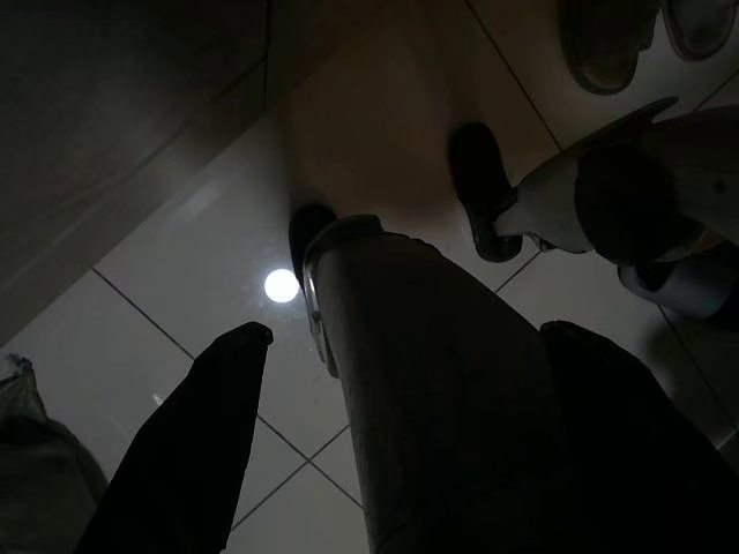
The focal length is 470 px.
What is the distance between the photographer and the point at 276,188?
57.7cm

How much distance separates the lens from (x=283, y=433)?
2.130 feet

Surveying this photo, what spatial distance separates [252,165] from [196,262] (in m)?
0.137

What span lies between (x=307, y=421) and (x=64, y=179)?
1.672 feet

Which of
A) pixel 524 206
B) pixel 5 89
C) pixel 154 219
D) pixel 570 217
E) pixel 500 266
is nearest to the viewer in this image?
pixel 5 89

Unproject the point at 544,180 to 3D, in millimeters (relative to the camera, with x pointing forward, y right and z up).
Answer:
(400, 145, 80)

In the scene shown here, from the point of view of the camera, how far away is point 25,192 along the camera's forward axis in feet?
0.637

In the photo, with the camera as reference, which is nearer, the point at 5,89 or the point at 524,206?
the point at 5,89

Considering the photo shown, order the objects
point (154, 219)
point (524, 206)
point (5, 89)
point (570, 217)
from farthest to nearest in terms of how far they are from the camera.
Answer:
point (154, 219)
point (524, 206)
point (570, 217)
point (5, 89)

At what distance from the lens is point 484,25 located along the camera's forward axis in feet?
1.920

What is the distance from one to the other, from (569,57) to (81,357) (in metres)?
0.726

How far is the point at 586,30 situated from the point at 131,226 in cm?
59.5

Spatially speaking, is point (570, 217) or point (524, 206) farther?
point (524, 206)

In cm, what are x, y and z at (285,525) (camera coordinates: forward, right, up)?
(67.5, -12.9, -36.5)

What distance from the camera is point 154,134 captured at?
23.9cm

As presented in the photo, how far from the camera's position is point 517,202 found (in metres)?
0.485

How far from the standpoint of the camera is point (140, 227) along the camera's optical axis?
555mm

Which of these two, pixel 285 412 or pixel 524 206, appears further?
pixel 285 412

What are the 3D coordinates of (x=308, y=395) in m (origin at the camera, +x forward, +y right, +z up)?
(0.647, -0.091, -0.167)

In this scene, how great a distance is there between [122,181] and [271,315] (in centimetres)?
33.9

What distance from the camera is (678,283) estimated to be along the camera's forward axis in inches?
26.11

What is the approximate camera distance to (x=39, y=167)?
183 mm

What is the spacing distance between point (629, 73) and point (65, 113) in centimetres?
66.7
